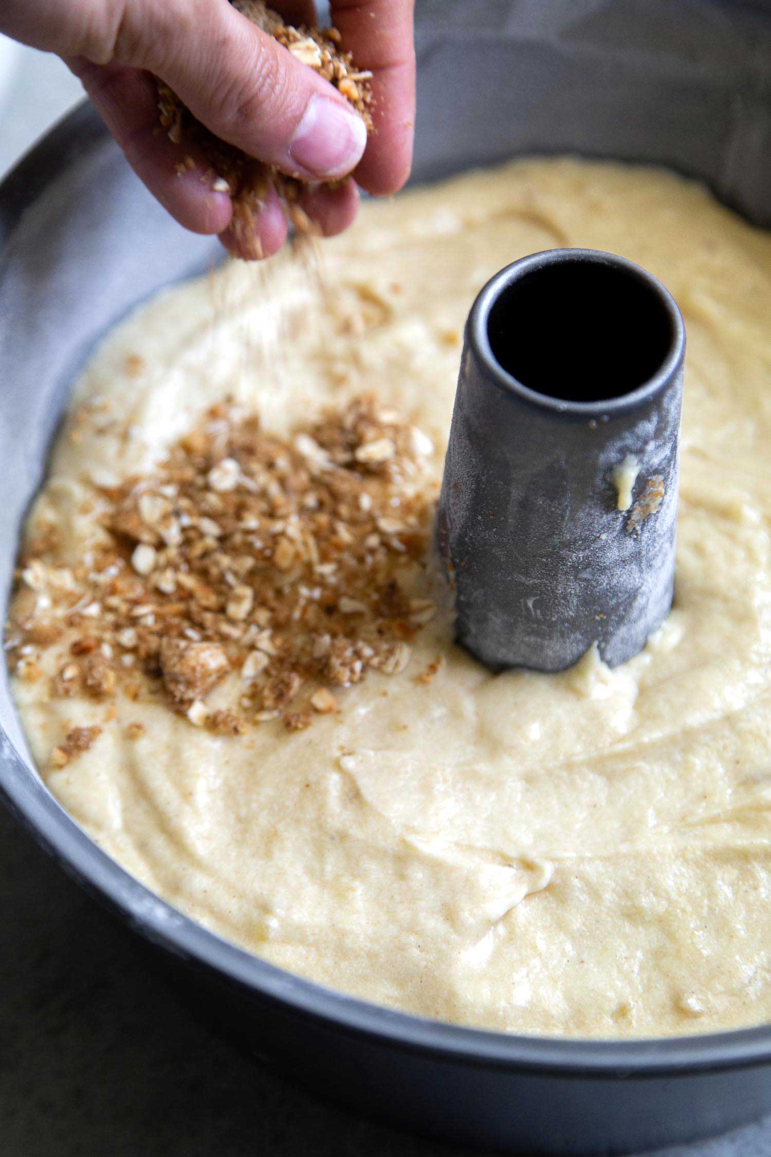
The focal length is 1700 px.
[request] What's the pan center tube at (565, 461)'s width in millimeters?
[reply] 44
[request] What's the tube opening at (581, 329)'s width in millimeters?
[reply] 36
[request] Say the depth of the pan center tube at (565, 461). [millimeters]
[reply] 305
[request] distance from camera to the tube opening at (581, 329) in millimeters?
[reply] 331
